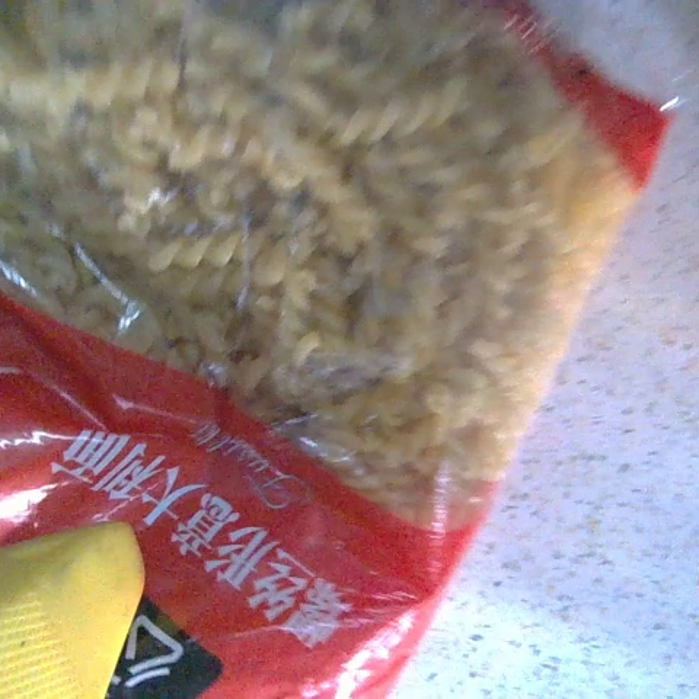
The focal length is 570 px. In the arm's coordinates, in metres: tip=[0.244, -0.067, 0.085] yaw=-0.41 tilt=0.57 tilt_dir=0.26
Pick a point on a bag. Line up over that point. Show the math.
Bag: pixel (280, 248)
Where the gripper would land: (349, 487)
Error right in the picture ≈ -0.014 m
Error up in the picture ≈ 0.052 m
Picture right, in the arm's axes = (cos(yaw), sin(yaw)) = (cos(-0.41), sin(-0.41)) = (0.917, -0.399)
Picture up, in the arm's axes = (-sin(yaw), cos(yaw)) = (0.399, 0.917)
Move = error right × picture right + error up × picture up = -0.014 × (0.917, -0.399) + 0.052 × (0.399, 0.917) = (0.008, 0.053) m
Goal = tip + move = (0.244, -0.067) + (0.008, 0.053) = (0.252, -0.014) m
Distance to move = √(0.008² + 0.053²) = 0.054 m
Already lined up (within 0.02 m)? 0.054 ≥ 0.02, so no
